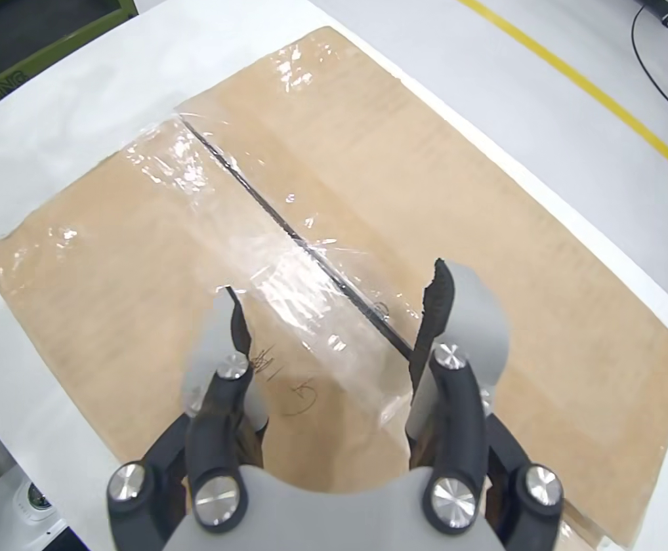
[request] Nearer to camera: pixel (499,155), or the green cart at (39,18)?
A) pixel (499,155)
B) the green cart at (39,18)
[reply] A
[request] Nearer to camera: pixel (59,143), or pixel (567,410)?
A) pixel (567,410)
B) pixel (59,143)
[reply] A
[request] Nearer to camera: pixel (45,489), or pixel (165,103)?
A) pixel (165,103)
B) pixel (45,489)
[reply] B
